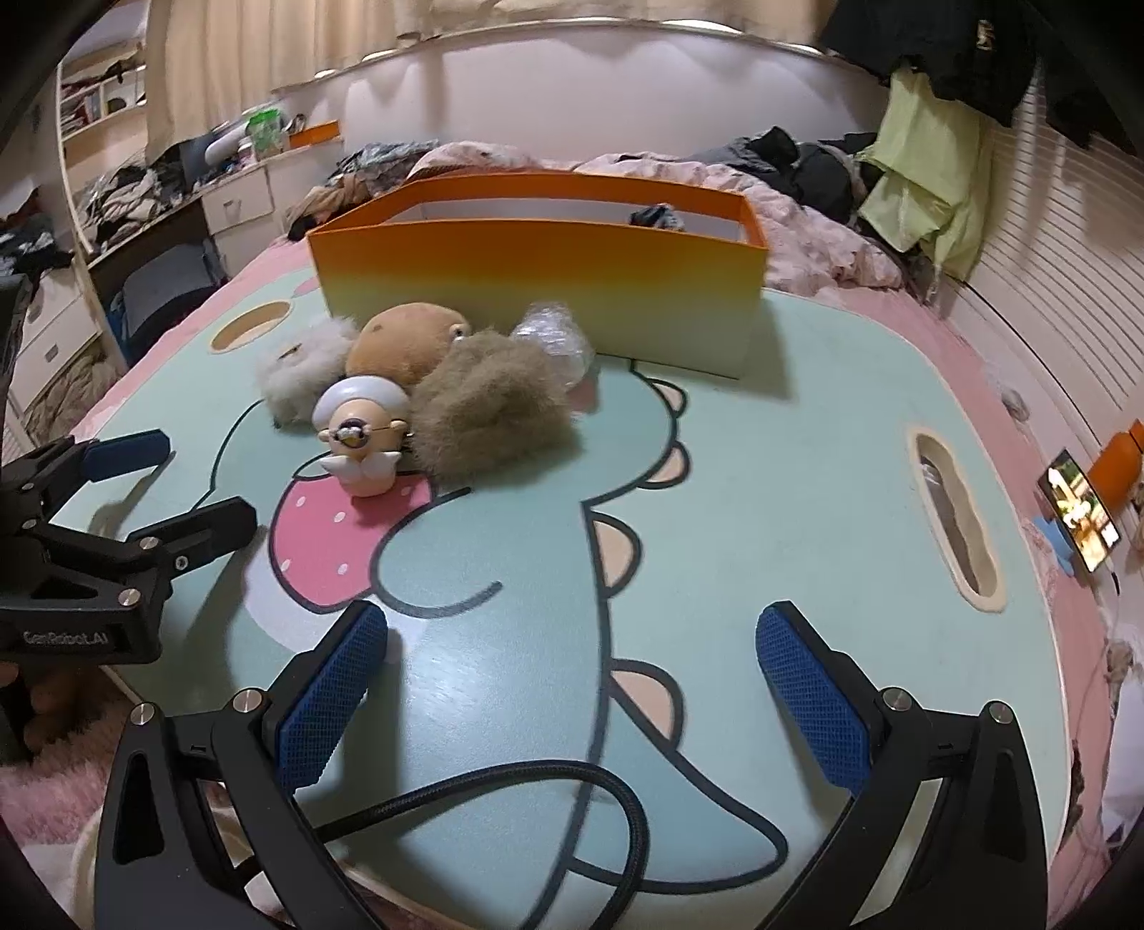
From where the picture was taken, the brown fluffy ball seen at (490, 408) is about 14 cm away.
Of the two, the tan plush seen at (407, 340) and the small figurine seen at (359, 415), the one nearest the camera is the small figurine.
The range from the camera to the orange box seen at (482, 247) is 17 cm.
